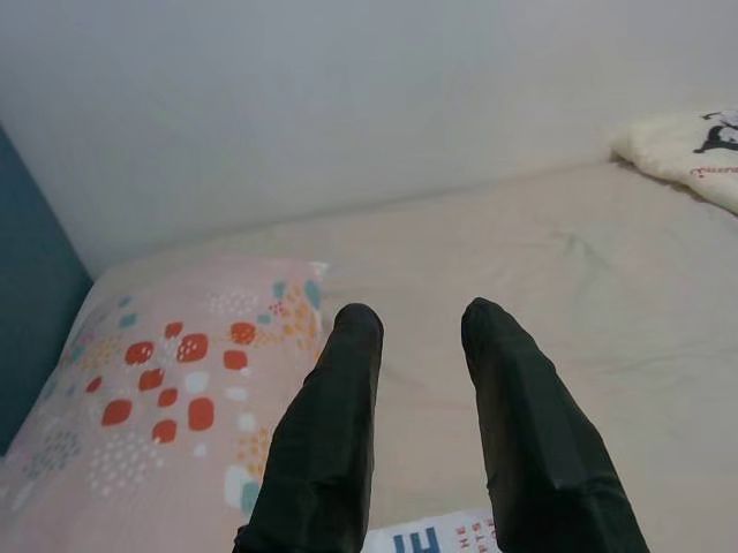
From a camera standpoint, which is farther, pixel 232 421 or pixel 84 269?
pixel 84 269

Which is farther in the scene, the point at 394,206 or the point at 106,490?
the point at 394,206

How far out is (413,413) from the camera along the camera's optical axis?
0.60 metres

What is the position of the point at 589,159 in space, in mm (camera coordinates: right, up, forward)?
(519, 283, 1125)

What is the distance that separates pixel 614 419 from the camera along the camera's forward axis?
565 millimetres

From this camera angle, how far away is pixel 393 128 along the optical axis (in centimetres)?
96.0

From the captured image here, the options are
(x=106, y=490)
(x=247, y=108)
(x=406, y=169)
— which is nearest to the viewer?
(x=106, y=490)

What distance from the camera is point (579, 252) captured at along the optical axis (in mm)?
841

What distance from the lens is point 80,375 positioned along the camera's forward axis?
514mm

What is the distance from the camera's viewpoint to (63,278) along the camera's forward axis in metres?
0.85

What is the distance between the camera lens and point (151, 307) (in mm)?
580

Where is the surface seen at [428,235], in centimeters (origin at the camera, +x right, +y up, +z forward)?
(10.6, 8.1, 91.5)

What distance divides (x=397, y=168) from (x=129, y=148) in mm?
521

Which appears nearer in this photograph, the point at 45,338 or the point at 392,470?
the point at 392,470

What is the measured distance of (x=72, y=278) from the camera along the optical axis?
2.899 ft

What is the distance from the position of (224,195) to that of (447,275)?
0.48 m

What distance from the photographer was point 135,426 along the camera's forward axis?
1.411 ft

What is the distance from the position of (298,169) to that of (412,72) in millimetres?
295

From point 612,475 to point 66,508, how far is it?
1.442ft

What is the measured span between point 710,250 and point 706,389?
0.34 m

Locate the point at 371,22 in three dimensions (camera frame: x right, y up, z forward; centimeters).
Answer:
(-0.3, 46.3, 84.9)

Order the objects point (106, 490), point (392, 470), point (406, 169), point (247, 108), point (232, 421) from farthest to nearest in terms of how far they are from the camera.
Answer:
point (406, 169) > point (247, 108) > point (392, 470) > point (232, 421) > point (106, 490)

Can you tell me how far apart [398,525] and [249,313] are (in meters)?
0.28
